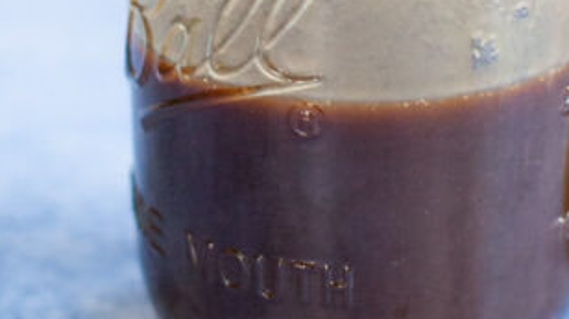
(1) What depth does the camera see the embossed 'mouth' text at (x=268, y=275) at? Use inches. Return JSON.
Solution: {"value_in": 19}
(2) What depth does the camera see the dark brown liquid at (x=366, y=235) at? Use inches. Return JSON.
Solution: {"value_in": 19}
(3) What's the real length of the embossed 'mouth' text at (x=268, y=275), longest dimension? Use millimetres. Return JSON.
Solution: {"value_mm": 27}
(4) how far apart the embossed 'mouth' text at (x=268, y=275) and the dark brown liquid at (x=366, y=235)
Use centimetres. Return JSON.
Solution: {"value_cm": 2}
